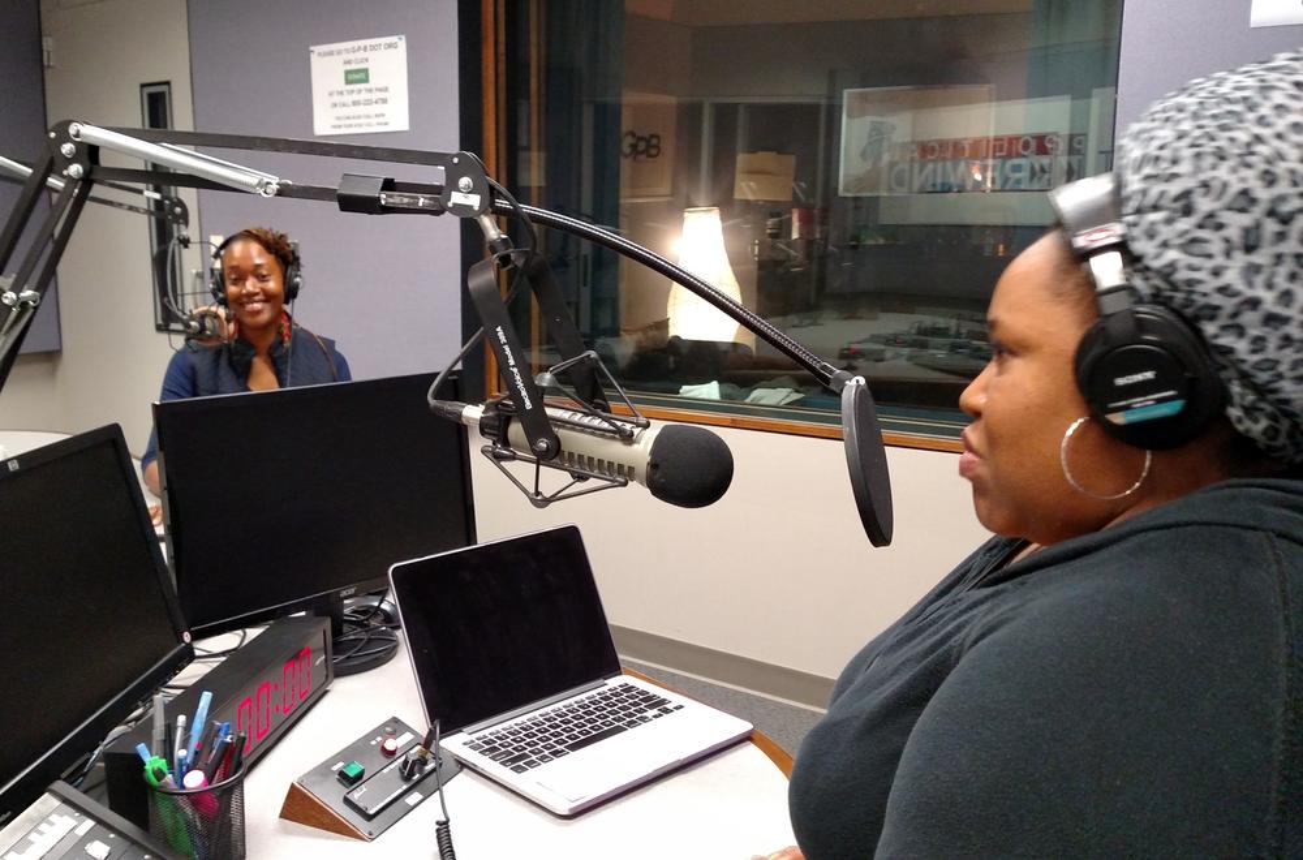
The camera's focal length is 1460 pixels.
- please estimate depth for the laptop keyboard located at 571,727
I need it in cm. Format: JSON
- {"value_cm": 157.6}
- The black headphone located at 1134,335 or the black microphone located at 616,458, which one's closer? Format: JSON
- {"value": "black headphone"}
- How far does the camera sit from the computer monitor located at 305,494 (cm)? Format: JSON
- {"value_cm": 174.6}
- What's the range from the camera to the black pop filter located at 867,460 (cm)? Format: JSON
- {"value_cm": 113.9}
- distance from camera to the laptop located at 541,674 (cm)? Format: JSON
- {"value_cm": 165.2}
